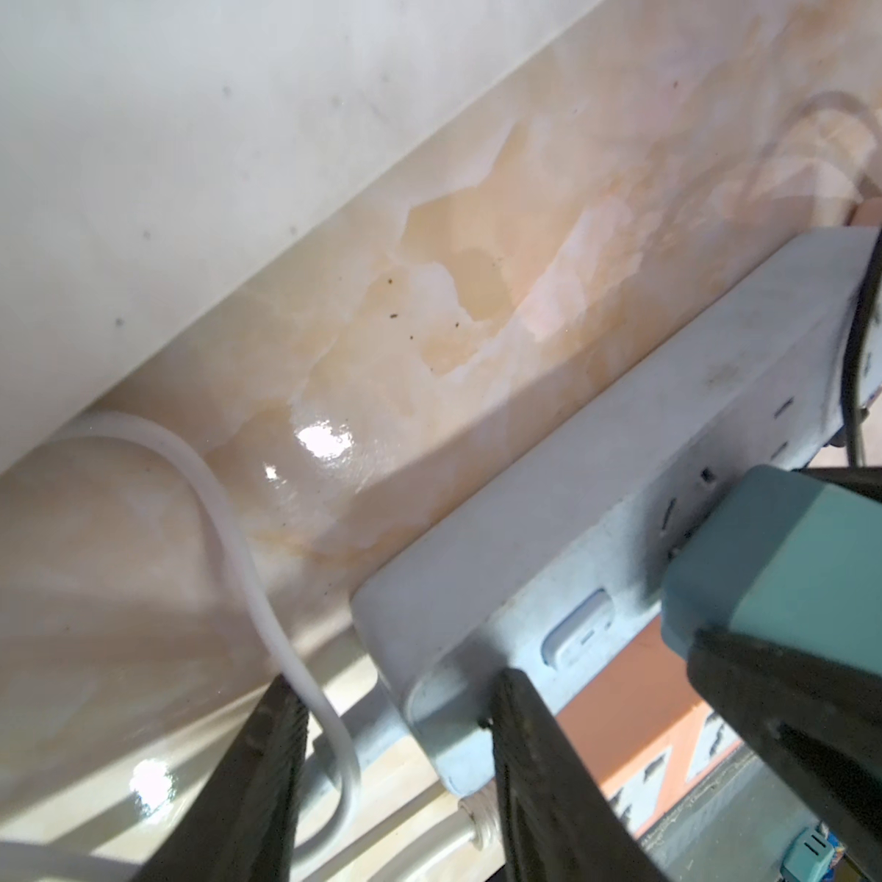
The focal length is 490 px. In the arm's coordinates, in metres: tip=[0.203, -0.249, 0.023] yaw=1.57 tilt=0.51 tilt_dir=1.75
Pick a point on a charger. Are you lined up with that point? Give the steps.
Charger: pixel (870, 595)
Spot straight below the gripper: (389, 705)
Error right in the picture ≈ 0.071 m
Error up in the picture ≈ 0.026 m
Picture right, in the arm's axes = (cos(yaw), sin(yaw)) = (cos(1.57), sin(1.57)) = (0.001, 1.000)
Picture up, in the arm's axes = (-sin(yaw), cos(yaw)) = (-1.000, 0.001)
Move = error right * picture right + error up * picture up = 0.071 * (0.001, 1.000) + 0.026 * (-1.000, 0.001) = (-0.026, 0.071) m
Target = tip + move = (0.203, -0.249) + (-0.026, 0.071) = (0.177, -0.178) m
Distance to move = sqrt((-0.026)^2 + 0.071^2) = 0.076 m
Lined up (within 0.02 m)? 0.076 >= 0.02, so no
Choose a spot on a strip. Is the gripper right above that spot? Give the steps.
Strip: pixel (635, 473)
Spot straight below the gripper: (389, 705)
Error right in the picture ≈ 0.049 m
Error up in the picture ≈ 0.039 m
Picture right, in the arm's axes = (cos(yaw), sin(yaw)) = (cos(1.57), sin(1.57)) = (0.001, 1.000)
Picture up, in the arm's axes = (-sin(yaw), cos(yaw)) = (-1.000, 0.001)
Move = error right * picture right + error up * picture up = 0.049 * (0.001, 1.000) + 0.039 * (-1.000, 0.001) = (-0.039, 0.049) m
Target = tip + move = (0.203, -0.249) + (-0.039, 0.049) = (0.164, -0.200) m
Distance to move = sqrt((-0.039)^2 + 0.049^2) = 0.063 m
Lined up (within 0.02 m)? 0.063 >= 0.02, so no
